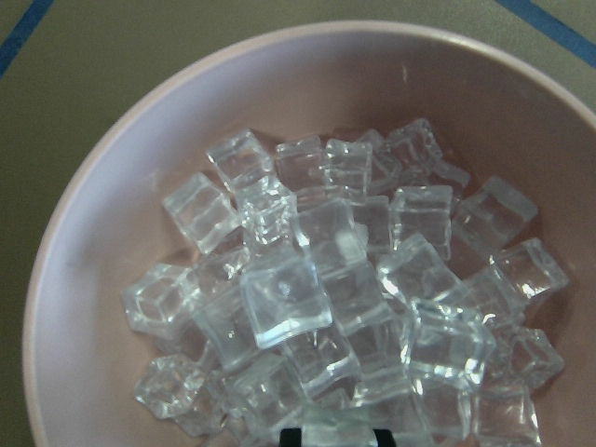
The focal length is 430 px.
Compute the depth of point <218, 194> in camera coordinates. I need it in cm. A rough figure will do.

18

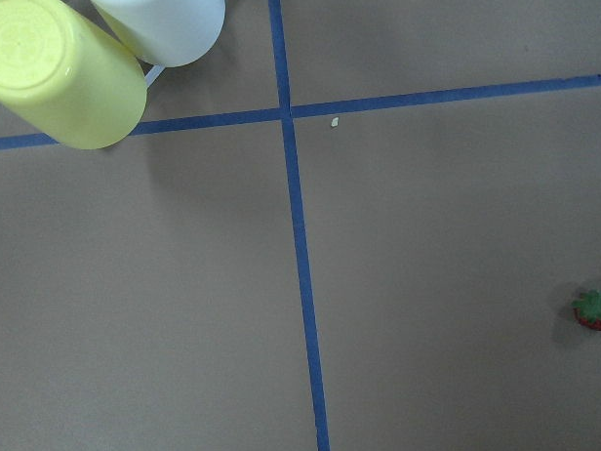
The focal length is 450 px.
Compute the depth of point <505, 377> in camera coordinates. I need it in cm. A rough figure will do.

38

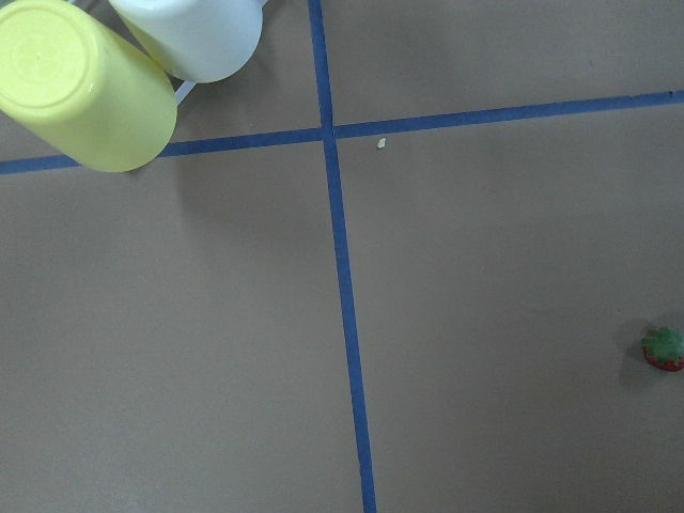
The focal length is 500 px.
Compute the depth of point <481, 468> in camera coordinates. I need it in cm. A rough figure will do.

38

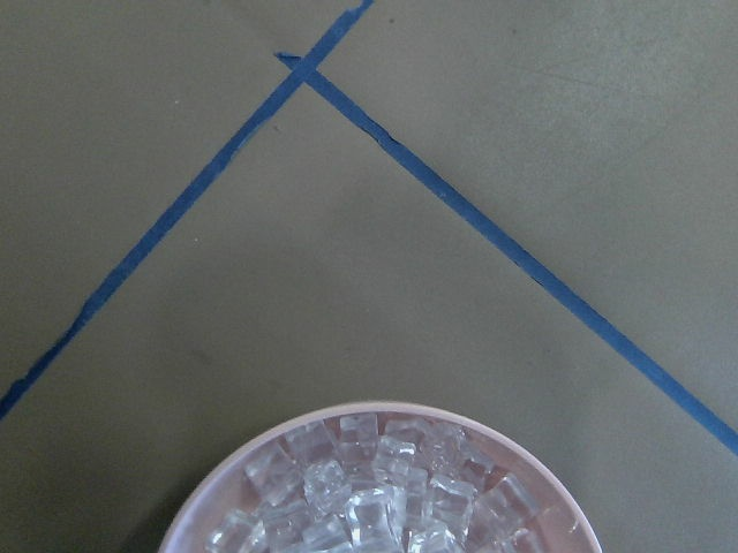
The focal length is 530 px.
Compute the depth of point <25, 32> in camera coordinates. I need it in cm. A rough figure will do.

32

